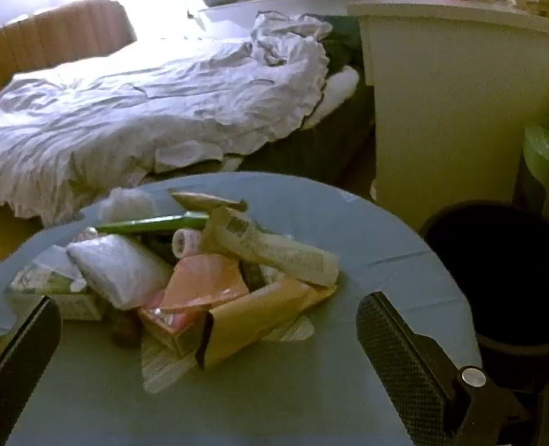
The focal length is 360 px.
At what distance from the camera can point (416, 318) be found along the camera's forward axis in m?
0.301

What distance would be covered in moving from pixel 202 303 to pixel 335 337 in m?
0.116

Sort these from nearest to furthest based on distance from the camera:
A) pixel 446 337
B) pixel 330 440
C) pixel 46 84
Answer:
pixel 330 440, pixel 446 337, pixel 46 84

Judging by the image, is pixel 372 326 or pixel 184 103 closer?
pixel 372 326

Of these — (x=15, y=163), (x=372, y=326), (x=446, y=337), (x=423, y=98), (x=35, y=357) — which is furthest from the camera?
(x=15, y=163)

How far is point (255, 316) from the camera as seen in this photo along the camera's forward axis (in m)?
0.278

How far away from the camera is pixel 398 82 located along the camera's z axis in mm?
702

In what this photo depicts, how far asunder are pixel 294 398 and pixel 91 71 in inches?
93.33

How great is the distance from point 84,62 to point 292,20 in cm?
146.0

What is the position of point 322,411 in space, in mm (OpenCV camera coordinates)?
(41, 139, 246)

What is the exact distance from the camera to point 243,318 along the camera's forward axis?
0.887 ft

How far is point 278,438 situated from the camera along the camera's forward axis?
231 millimetres

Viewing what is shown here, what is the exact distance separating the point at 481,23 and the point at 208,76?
1.309m

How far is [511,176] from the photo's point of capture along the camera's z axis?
66.6 cm

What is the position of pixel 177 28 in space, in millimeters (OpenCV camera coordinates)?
(-664, -1430, 2339)

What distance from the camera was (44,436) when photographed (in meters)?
0.222

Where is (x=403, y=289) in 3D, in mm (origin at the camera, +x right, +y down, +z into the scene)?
(125, 63, 330)

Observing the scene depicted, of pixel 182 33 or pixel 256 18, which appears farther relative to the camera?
pixel 182 33

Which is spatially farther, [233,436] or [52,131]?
[52,131]

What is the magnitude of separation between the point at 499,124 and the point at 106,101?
153.7 cm

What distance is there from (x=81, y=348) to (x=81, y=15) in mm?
2783

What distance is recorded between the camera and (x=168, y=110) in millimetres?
1251

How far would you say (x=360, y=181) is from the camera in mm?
1383
